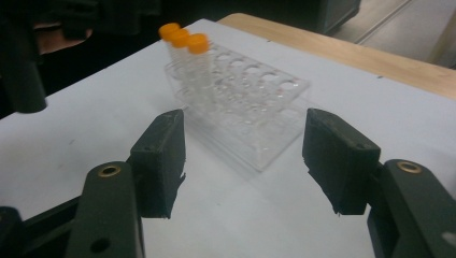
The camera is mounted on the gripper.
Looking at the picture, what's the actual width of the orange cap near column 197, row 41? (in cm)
Approximately 1.8 centimeters.
